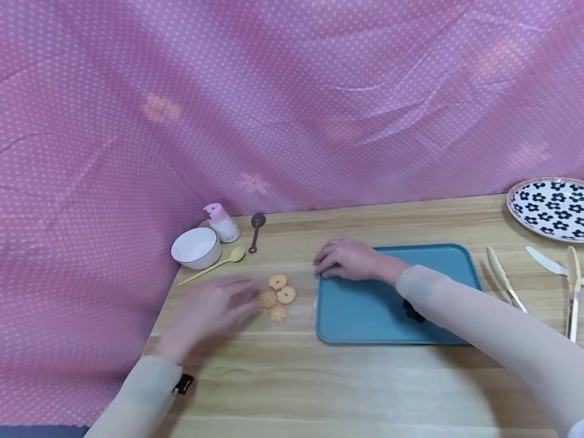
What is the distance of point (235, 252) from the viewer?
2.408 ft

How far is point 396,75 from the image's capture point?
1.539 feet

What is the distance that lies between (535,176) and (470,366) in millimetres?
487

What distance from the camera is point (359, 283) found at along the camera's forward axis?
1.920ft

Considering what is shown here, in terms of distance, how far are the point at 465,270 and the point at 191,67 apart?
62.8 cm

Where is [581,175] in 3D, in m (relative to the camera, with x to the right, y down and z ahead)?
(0.666, -0.111, 0.621)

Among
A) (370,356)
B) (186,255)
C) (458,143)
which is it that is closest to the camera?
(370,356)

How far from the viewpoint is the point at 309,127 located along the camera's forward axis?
0.58 m

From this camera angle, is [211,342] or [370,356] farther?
[211,342]

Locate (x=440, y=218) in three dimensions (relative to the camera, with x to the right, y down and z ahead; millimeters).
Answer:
(350, -2, 661)

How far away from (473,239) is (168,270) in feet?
2.28

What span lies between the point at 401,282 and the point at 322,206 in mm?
370

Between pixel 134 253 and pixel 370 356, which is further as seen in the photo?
pixel 134 253

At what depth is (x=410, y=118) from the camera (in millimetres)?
521

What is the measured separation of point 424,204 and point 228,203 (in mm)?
508

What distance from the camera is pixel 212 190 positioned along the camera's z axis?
75.8cm

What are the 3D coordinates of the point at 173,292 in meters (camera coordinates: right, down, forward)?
(-0.275, 0.192, 0.708)

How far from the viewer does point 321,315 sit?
21.99 inches

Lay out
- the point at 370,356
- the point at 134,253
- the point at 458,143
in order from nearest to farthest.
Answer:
1. the point at 370,356
2. the point at 458,143
3. the point at 134,253

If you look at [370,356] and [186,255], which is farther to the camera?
[186,255]

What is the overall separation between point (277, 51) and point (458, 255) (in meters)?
0.52

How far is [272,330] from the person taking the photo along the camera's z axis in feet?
1.86

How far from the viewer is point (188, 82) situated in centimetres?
50.8
